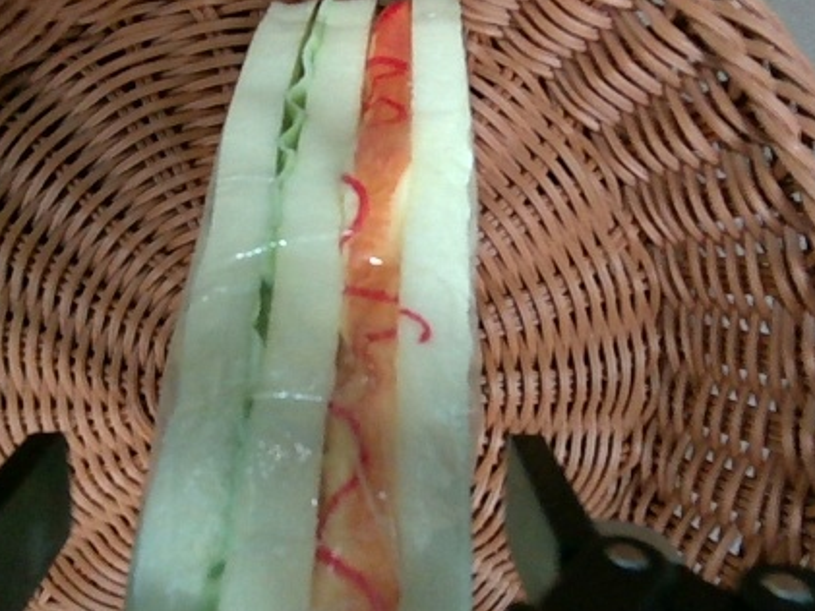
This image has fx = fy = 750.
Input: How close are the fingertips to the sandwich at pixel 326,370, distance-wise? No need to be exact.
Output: Around 0.05 m to the sandwich at pixel 326,370.
